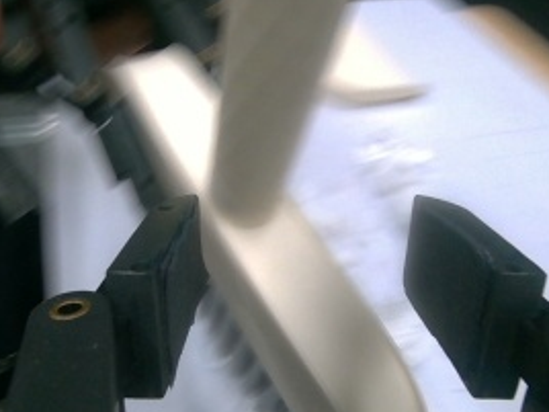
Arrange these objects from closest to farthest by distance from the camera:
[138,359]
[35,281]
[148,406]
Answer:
[138,359] < [148,406] < [35,281]

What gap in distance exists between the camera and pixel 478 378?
3.06 inches

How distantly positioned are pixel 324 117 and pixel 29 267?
262 millimetres

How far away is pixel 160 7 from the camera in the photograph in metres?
0.164

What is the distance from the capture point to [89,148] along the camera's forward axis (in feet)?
1.083

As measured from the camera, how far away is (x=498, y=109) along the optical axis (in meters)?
0.443

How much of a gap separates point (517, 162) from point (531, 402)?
1.203 feet

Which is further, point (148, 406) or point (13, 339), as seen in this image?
point (13, 339)

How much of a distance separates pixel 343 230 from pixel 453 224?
0.224 metres

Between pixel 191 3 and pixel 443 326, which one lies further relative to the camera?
pixel 191 3

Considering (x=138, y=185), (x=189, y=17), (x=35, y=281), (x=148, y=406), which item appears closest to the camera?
(x=138, y=185)

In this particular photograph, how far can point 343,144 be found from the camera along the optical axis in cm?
37.3

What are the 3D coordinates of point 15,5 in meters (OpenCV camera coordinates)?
(-0.085, -0.066, 0.146)

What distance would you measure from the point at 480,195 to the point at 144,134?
293 millimetres

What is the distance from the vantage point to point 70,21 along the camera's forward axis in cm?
14.9

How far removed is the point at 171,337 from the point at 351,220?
0.831 feet

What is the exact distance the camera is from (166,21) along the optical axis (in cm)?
16.5

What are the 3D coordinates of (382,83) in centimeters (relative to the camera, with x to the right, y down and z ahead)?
(10.5, -12.0, 44.0)

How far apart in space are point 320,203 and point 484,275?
25.0 cm

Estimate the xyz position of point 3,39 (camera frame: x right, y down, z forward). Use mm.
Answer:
(-86, -53, 140)

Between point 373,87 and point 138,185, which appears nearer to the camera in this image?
point 138,185

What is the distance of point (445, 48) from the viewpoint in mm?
513

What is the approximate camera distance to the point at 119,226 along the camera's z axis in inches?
11.29
